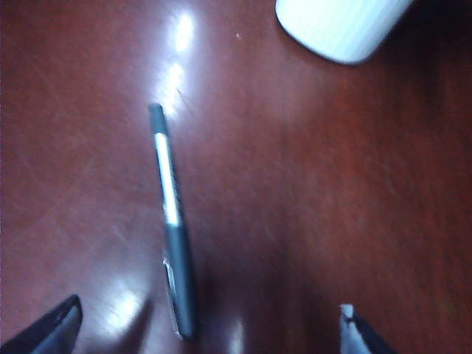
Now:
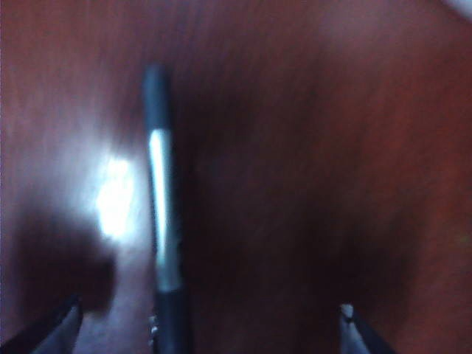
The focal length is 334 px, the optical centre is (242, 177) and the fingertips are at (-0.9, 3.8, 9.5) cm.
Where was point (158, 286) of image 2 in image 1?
[168, 225]
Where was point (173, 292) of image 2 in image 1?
[177, 227]
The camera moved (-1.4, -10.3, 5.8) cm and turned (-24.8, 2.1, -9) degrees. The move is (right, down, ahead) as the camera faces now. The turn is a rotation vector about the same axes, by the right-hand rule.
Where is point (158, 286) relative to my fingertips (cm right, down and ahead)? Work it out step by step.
Same point in image 1: (168, 225)
Lens distortion: small
Without the rotation = (168, 225) rotated by (24.8, -2.1, 9) degrees = (157, 63)
Shift in y = 63 - 286 = -223 px
Pixels from centre = 63 - 177 = -114 px
Depth = (focal length * move down - pixels from centre * move ahead) / shift = (334 * (-10.3) - (-114) * 5.8) / (-223) = (-3440.2 - (-661.2)) / (-223) = -2779 / (-223) = 12.5 cm
Right of the camera = (x - centre x) * depth / focal length = (158 - 242) * 12.5 / 334 = -3.1 cm
Down from the camera = (y - centre y) * depth / focal length = (286 - 177) * 12.5 / 334 = 4.1 cm
From the fingertips = (right, down, depth) - fingertips = (-3.1, 4.1, 12.5) - (-0.9, 3.8, 9.5) = (-2.2, 0.3, 3.0) cm
Is that point where the fingertips would close? no
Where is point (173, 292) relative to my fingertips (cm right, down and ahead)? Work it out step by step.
Same point in image 1: (177, 227)
Lens distortion: small
Without the rotation = (177, 227) rotated by (24.8, -2.1, 9) degrees = (166, 67)
Shift in y = 67 - 292 = -225 px
Pixels from centre = 67 - 177 = -110 px
Depth = (focal length * move down - pixels from centre * move ahead) / shift = (334 * (-10.3) - (-110) * 5.8) / (-225) = (-3440.2 - (-638)) / (-225) = -2802.2 / (-225) = 12.5 cm
Right of the camera = (x - centre x) * depth / focal length = (173 - 242) * 12.5 / 334 = -2.6 cm
Down from the camera = (y - centre y) * depth / focal length = (292 - 177) * 12.5 / 334 = 4.3 cm
From the fingertips = (right, down, depth) - fingertips = (-2.6, 4.3, 12.5) - (-0.9, 3.8, 9.5) = (-1.7, 0.5, 3.0) cm
Is that point where the fingertips would close? no
